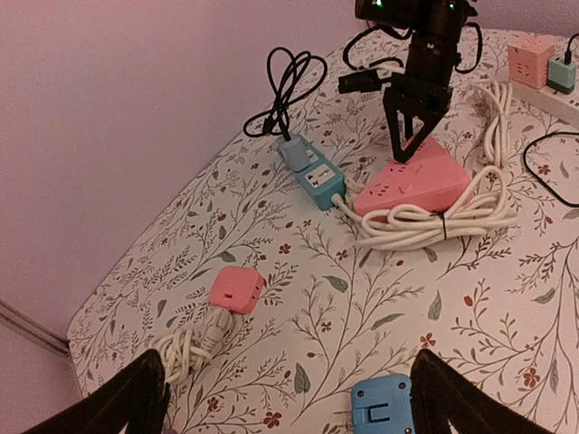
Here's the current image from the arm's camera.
<question>Shifting my gaze from the blue power strip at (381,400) to the plug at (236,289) in this shot, do my eyes move left or right?</question>
<answer>left</answer>
<question>Sweeping a vertical line from the image's left edge toward its right, would it reach the blue power strip before the plug?</question>
<answer>no</answer>
<question>In a NumPy image array indexed as img[row, col] with row 0 at the top, is the row index of the plug larger than that of the blue power strip?</question>
<answer>no</answer>
<question>Advising a photographer using on-camera flash on two matching objects: which risks being underexposed, the blue power strip or the plug?</question>
<answer>the plug</answer>
<question>Sorting by position in the frame with the lowest in the image listed first, which of the plug or the blue power strip comes first?</question>
<answer>the blue power strip</answer>
<question>Suppose a sound pulse were emitted from the camera. Which would it hit later, the blue power strip or the plug?</question>
<answer>the plug</answer>
